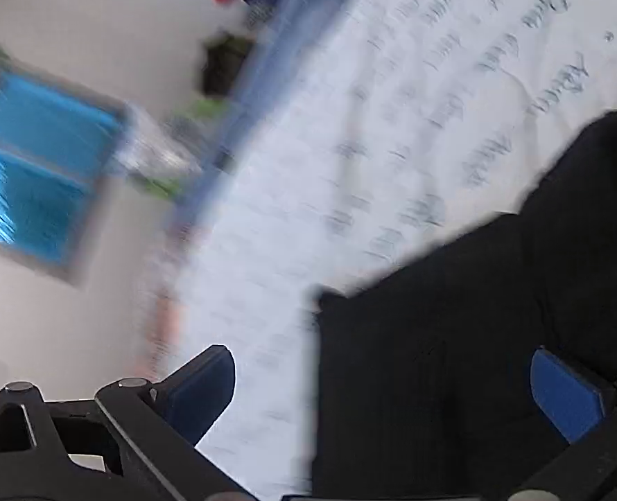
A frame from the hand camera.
Input: how about the pants near 528,308, is it farther than 400 mm from the camera
Output: nope
Input: Going by depth from the camera, is point 316,41 the nearer one relative to point 84,147?
Output: yep
Input: How much farther from the camera is point 89,364 than point 416,125?
Output: Estimated 1982 mm.
